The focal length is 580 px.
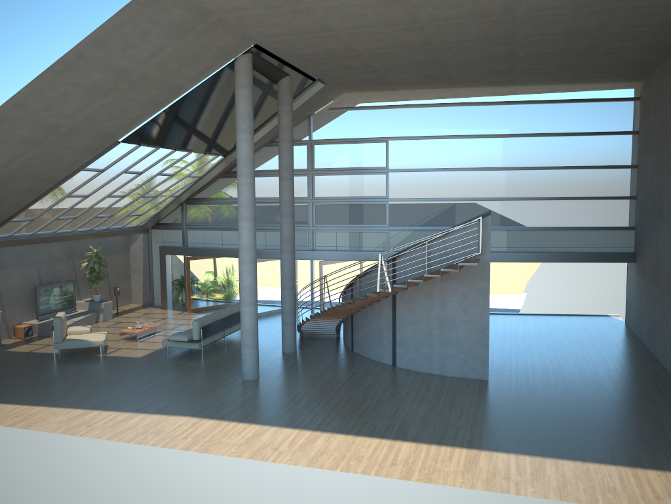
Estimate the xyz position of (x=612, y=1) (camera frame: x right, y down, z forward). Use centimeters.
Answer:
(459, -414, 963)

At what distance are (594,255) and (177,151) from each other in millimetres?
12177

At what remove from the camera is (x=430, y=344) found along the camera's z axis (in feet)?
42.4

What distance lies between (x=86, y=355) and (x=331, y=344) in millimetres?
6318

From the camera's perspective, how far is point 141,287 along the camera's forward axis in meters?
21.8

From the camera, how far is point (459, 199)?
17.5 m

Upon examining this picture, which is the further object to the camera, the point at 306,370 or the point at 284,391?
the point at 306,370

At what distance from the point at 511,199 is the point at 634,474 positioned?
33.8 feet

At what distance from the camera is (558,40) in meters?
12.0

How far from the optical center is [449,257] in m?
12.5

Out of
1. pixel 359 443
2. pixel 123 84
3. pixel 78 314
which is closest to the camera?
pixel 359 443

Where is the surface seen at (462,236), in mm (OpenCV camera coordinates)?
(2716, -328, 12381)

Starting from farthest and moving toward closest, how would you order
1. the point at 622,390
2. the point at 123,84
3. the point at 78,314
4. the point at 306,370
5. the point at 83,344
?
1. the point at 78,314
2. the point at 83,344
3. the point at 306,370
4. the point at 622,390
5. the point at 123,84

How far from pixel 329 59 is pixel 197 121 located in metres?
3.56

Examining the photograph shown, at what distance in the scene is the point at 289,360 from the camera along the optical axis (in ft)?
46.5

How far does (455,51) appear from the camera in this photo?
12823 mm

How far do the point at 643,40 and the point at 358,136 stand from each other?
825cm

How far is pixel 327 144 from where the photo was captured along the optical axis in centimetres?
1824

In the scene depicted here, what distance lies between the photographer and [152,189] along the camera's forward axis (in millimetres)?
17317

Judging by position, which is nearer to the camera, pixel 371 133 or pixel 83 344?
pixel 83 344

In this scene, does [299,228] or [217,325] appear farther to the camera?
[299,228]

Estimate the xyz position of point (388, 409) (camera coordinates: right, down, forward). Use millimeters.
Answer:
(984, 2928, 10842)

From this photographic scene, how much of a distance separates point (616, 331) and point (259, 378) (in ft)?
34.9
